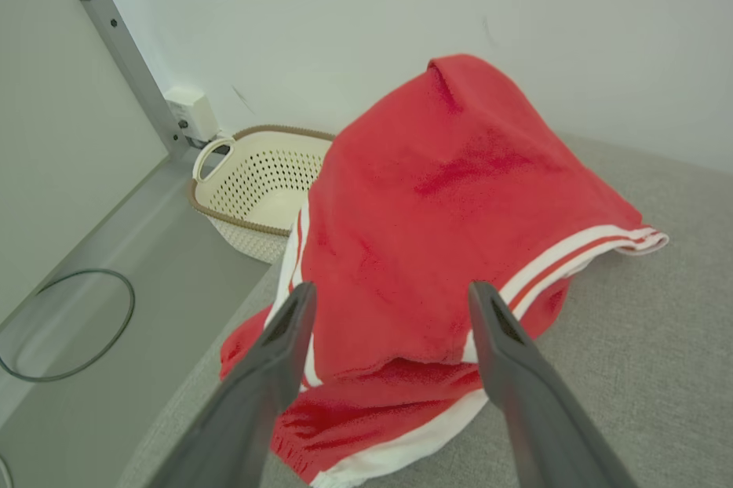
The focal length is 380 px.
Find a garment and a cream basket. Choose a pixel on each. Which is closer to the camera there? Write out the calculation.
Garment: at (457, 200), depth ≈ 17.4 cm
Cream basket: at (248, 196), depth ≈ 74.0 cm
Comparison: 17.4 < 74.0
Closer: garment
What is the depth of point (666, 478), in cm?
16.0
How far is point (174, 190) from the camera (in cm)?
81.1
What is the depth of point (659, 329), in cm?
20.0
